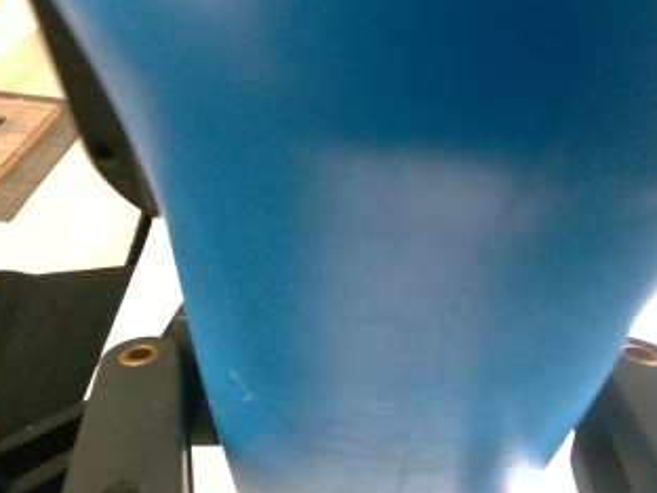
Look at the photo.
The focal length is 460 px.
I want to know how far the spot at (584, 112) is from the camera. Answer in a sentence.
The distance from the camera to the spot at (584, 112) is 3.6 centimeters.

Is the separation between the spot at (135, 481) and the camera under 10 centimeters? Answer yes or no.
Yes.

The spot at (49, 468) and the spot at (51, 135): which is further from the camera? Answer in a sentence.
As for the spot at (49, 468) and the spot at (51, 135), the farther away is the spot at (51, 135).

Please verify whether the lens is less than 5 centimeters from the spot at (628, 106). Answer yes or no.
Yes.

